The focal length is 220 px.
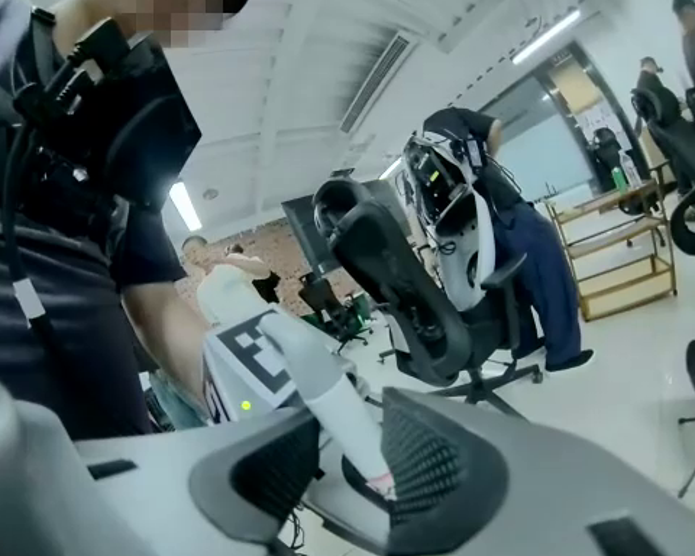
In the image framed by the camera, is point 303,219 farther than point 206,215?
No

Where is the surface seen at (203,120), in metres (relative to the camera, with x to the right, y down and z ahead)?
(-1.449, -1.590, 1.702)

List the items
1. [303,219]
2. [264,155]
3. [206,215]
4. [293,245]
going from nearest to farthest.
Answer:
[303,219]
[264,155]
[206,215]
[293,245]

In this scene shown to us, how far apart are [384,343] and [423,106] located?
3.791 metres

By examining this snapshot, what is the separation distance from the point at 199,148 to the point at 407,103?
2.920 m

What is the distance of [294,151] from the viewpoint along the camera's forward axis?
115.66 inches

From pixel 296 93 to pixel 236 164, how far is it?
1.237m

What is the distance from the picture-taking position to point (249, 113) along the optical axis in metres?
1.945

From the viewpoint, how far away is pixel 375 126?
9.148 ft

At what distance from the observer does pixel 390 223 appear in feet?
2.053

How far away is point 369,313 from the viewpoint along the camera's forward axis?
3.899 metres

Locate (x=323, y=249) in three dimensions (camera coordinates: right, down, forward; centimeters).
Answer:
(-19.8, -23.5, 179.5)

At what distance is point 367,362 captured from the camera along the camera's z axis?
231.8 centimetres

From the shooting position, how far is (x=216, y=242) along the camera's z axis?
3.514 m

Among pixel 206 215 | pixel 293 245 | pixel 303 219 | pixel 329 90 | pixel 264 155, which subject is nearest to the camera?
pixel 303 219

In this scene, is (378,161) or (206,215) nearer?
(206,215)

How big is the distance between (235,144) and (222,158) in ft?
0.878

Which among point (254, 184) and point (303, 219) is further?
point (254, 184)

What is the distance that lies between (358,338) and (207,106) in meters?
3.280

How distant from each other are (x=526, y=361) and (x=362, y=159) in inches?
157.25

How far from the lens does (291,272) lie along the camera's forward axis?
3.955 m

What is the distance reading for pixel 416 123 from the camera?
3467mm

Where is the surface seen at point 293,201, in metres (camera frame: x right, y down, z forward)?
(-0.469, -0.659, 1.814)
